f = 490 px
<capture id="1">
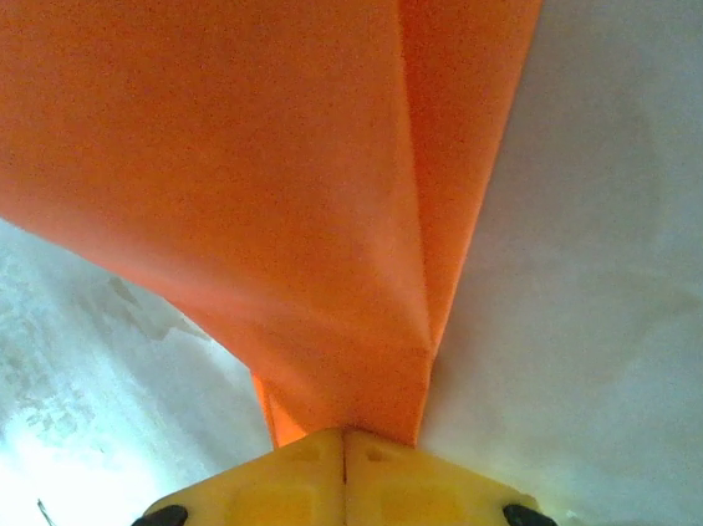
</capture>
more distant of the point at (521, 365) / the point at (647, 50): point at (521, 365)
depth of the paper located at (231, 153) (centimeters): 6.9
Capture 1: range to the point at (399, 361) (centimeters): 7.5
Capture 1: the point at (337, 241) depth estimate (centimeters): 6.9
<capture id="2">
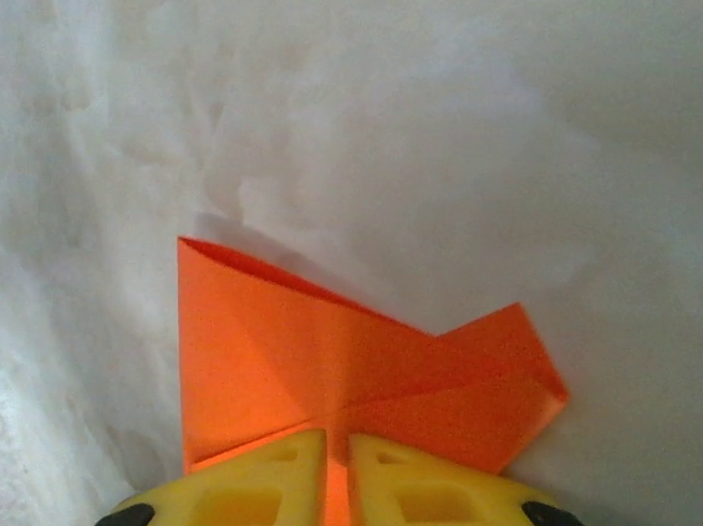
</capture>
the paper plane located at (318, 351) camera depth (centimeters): 9.0
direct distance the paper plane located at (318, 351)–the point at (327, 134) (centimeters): 3.9
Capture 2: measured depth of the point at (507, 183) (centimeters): 6.5
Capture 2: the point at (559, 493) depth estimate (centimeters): 6.9
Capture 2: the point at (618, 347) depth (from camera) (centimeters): 6.0
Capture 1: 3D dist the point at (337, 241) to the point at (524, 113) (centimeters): 3.0
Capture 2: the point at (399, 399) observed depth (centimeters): 8.0
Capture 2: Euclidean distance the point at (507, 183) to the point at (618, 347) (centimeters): 2.5
